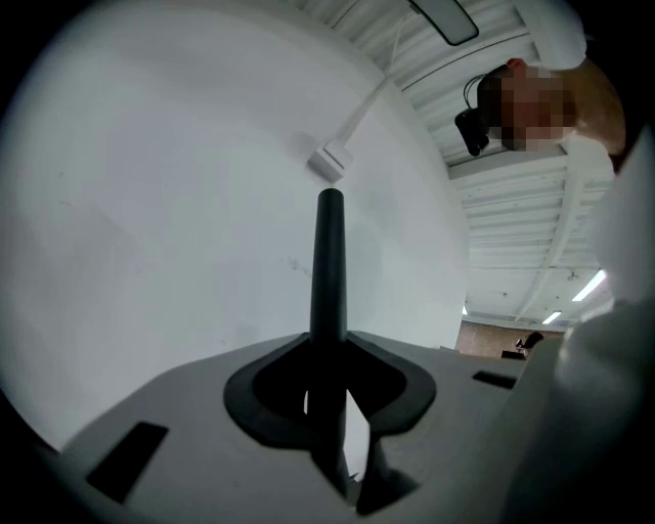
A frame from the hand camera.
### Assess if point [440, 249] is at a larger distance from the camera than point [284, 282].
yes

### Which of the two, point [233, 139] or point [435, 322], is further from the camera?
point [435, 322]

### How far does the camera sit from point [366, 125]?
0.465 metres

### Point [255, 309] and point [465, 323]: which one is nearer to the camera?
point [255, 309]

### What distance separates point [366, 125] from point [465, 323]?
4.979 metres

